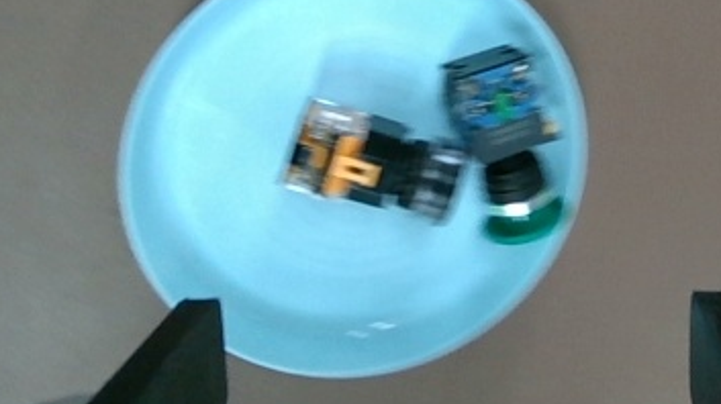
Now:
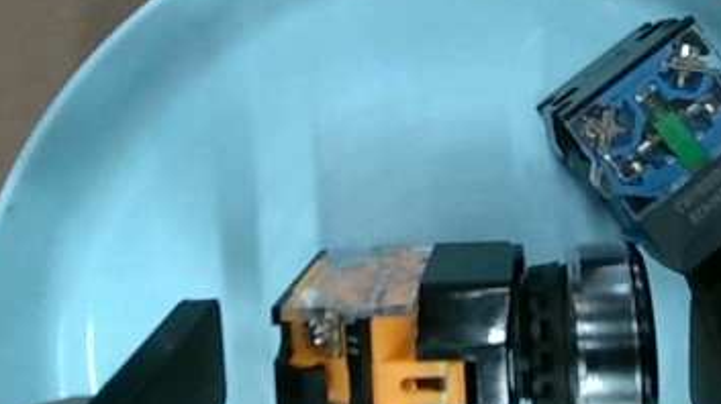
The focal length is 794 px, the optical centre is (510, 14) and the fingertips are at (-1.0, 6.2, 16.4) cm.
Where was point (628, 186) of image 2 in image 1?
[470, 118]
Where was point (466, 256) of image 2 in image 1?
[386, 123]
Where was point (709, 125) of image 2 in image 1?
[518, 104]
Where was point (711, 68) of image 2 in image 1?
[530, 79]
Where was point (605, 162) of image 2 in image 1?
[464, 104]
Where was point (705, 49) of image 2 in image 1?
[531, 70]
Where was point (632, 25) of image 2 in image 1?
[500, 42]
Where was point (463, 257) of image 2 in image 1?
[384, 123]
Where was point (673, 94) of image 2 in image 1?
[506, 85]
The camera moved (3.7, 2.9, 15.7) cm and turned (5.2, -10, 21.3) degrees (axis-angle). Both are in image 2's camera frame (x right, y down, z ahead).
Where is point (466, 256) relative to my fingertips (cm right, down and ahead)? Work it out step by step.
Match in image 1: (386, 123)
Lens distortion: small
With the camera's turn undone = (386, 123) rotated by (-5.2, 10, -21.3) degrees = (583, 208)
Parallax in x = 583 - 466 = 117 px
Pixels from centre = 583 - 510 = 73 px
Depth = (focal length * move right - pixels from centre * move ahead) / parallax = (794 * 3.7 - 73 * 15.7) / 117 = (2937.8 - 1146.1) / 117 = 1791.7 / 117 = 15.3 cm
Right of the camera = (x - centre x) * depth / focal length = (466 - 510) * 15.3 / 794 = -0.8 cm
Down from the camera = (y - centre y) * depth / focal length = (256 - 14) * 15.3 / 794 = 4.7 cm
Offset = (right, down, depth) - fingertips = (-0.8, 4.7, 15.3) - (-1.0, 6.2, 16.4) = (0.2, -1.5, -1.1) cm
Between the fingers? maybe
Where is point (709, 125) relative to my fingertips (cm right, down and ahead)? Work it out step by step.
Match in image 1: (518, 104)
Lens distortion: small, but the parallax is too slight for a reliable depth
Depth: about 15.1 cm
Right of the camera = (x - centre x) * depth / focal length = (709 - 510) * 15.1 / 794 = 3.8 cm
Down from the camera = (y - centre y) * depth / focal length = (125 - 14) * 15.1 / 794 = 2.1 cm
Offset = (right, down, depth) - fingertips = (3.8, 2.1, 15.1) - (-1.0, 6.2, 16.4) = (4.8, -4.1, -1.3) cm
Between the fingers? no
